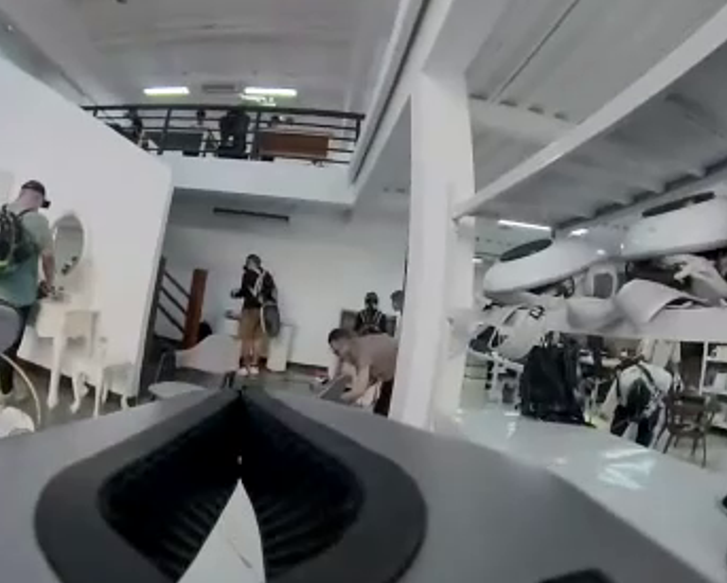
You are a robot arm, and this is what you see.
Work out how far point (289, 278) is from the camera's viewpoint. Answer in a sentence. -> From the viewpoint of this photo, point (289, 278) is 4.59 meters away.
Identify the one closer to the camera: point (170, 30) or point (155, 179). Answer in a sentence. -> In this photo, of point (170, 30) and point (155, 179), the one closer to the camera is point (155, 179).
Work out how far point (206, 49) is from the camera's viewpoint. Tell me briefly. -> The camera sees point (206, 49) at a depth of 4.53 meters.
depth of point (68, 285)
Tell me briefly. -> Point (68, 285) sits 1.88 meters from the camera.
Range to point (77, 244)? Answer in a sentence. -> Seen from the camera, point (77, 244) lies at a depth of 1.90 meters.
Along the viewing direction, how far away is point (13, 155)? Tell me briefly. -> The distance between the lens and point (13, 155) is 1.64 meters.
